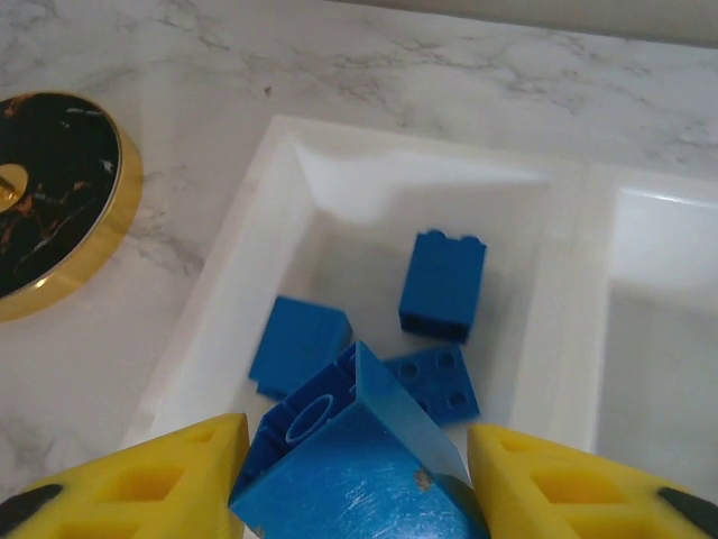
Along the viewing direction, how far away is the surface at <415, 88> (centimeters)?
28
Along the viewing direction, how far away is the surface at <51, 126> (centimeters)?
27
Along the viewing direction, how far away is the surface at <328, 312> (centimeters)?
19
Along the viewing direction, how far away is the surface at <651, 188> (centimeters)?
14
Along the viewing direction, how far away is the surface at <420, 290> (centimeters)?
19
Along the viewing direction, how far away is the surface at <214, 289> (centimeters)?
15
